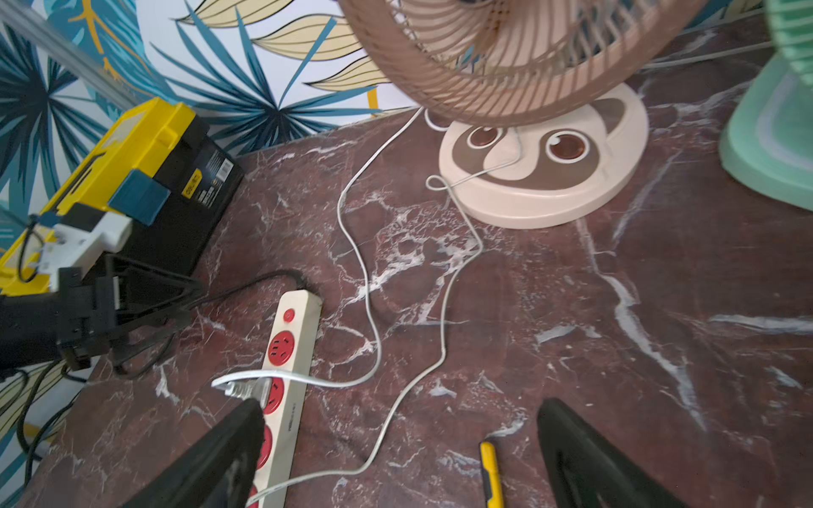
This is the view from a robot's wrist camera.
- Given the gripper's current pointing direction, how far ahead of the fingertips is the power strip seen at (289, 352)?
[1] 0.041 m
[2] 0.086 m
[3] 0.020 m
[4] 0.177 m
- [4] 0.177 m
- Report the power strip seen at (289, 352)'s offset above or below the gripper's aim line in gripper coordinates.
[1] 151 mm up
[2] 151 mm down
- [2] 151 mm down
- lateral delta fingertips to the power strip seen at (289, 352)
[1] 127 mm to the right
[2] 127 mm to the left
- [2] 127 mm to the left
